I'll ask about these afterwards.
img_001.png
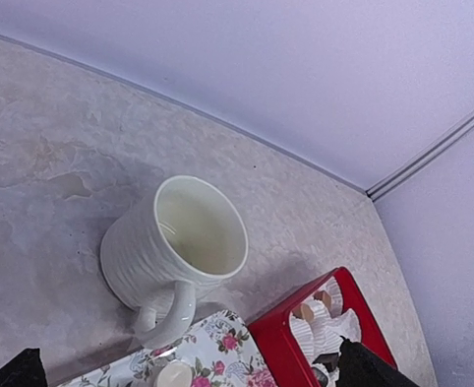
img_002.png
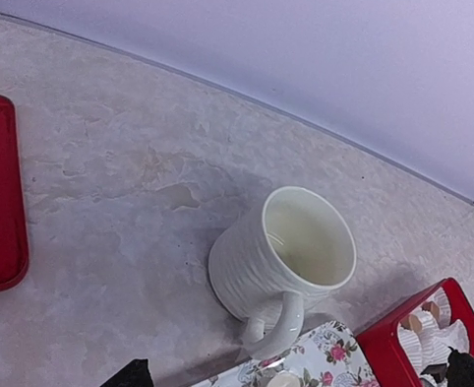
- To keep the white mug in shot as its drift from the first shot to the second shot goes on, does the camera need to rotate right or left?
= right
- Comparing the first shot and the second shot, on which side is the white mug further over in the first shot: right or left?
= left
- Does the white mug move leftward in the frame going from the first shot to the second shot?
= no
